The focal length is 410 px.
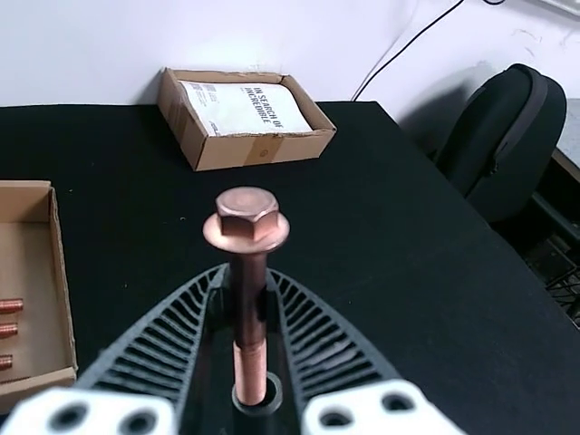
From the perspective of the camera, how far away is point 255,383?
142 mm

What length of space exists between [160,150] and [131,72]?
10.1cm

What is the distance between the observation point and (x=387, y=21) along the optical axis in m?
0.659

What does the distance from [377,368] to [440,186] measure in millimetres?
611

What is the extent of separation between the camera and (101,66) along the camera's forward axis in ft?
1.555

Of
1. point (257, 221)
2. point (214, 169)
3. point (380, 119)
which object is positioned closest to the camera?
point (257, 221)

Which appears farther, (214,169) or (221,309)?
(214,169)

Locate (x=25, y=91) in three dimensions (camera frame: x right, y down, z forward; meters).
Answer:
(-0.294, -0.138, 0.453)

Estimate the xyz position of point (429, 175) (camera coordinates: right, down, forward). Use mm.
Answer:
(222, -67, 661)

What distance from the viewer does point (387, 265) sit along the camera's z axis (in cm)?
48.6

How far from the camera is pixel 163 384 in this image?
0.084m

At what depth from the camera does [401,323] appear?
43.1 centimetres

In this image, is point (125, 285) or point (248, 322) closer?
point (248, 322)

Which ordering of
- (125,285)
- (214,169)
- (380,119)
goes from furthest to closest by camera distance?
1. (380,119)
2. (214,169)
3. (125,285)

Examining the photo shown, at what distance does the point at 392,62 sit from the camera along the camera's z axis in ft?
2.388

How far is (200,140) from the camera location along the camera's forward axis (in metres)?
0.470

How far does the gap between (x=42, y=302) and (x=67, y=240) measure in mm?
65

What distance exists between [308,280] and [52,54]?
1.191 feet

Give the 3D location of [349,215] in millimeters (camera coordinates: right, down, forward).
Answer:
(75, -2, 529)

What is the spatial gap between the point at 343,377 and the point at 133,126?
0.498 meters

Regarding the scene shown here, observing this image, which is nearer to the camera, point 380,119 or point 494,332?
point 494,332

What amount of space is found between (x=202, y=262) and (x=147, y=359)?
31.7 centimetres

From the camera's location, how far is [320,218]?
505mm
